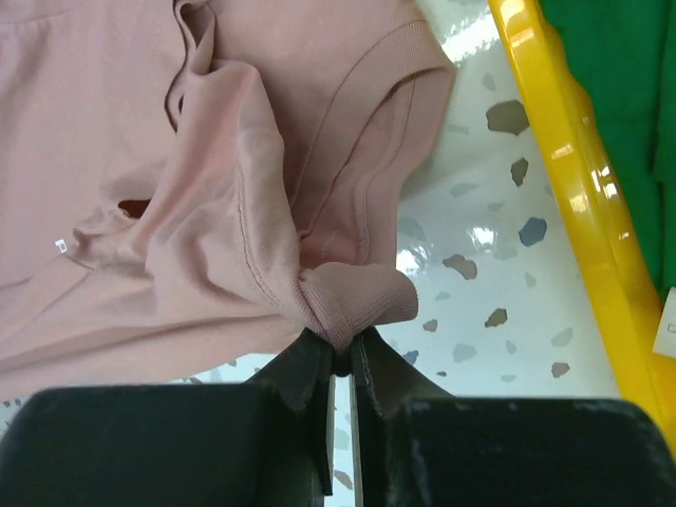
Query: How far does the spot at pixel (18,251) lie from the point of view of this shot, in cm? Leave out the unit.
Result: 36.0
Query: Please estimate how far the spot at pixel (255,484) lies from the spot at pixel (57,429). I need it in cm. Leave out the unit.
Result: 1.7
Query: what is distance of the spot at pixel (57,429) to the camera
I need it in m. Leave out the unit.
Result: 0.031
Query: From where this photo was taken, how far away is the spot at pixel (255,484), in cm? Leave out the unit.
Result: 3.7
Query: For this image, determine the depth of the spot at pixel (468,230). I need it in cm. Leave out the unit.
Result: 22.1
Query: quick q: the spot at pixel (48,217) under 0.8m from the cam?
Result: yes
